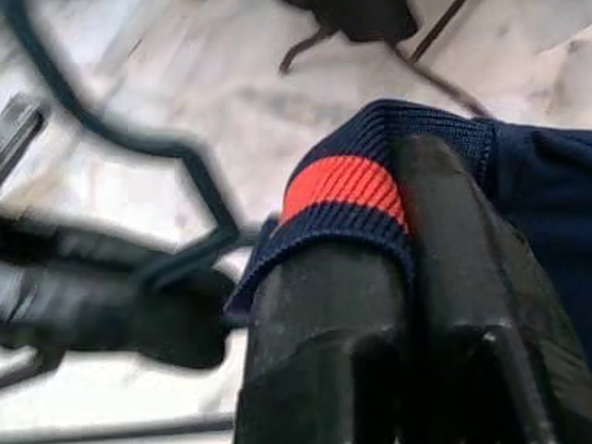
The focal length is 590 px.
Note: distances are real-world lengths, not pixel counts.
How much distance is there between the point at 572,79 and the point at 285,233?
42.98 inches

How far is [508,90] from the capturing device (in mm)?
1048

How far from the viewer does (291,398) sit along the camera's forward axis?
7.0 cm

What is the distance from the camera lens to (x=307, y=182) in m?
0.07

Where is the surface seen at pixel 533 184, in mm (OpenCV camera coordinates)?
(42, -7, 99)

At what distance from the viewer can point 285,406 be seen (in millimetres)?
70

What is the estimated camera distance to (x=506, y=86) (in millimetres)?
1055

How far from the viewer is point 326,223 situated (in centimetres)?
6.3

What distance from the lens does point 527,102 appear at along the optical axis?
1.01 m

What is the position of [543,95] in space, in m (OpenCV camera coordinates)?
(0.448, -0.229, 1.006)

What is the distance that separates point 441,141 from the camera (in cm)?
8.0

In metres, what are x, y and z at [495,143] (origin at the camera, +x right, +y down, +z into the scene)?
(0.034, -0.013, 0.097)

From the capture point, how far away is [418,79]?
1.17 metres
